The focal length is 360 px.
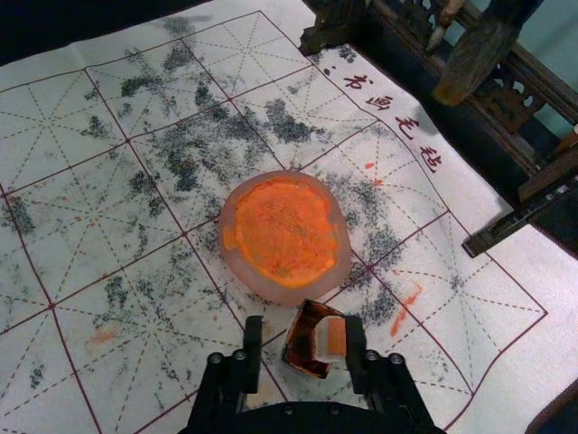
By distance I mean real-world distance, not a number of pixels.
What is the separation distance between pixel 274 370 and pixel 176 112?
0.739 ft

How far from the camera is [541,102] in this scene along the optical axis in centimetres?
22.7

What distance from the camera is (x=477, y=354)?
0.234m

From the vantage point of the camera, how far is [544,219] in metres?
0.283

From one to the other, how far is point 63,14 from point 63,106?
124mm

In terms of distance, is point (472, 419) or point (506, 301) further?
point (506, 301)

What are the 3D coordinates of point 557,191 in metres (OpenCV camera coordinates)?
(0.165, -0.016, 0.215)

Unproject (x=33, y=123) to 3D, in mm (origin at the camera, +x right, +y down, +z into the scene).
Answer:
(-209, -78, 291)

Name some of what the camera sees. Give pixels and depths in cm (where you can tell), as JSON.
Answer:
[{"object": "white block", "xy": [330, 339]}, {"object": "small brown open box", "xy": [298, 351], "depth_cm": 20.3}]

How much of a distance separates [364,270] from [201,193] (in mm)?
136

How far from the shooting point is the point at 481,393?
0.224 metres

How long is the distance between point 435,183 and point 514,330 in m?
0.122

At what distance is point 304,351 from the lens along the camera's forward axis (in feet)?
0.664

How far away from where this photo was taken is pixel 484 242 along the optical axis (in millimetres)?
258

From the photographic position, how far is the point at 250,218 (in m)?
0.253

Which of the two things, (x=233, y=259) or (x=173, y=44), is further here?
(x=173, y=44)

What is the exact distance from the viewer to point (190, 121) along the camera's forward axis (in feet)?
1.007

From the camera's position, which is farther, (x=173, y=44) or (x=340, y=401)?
(x=173, y=44)
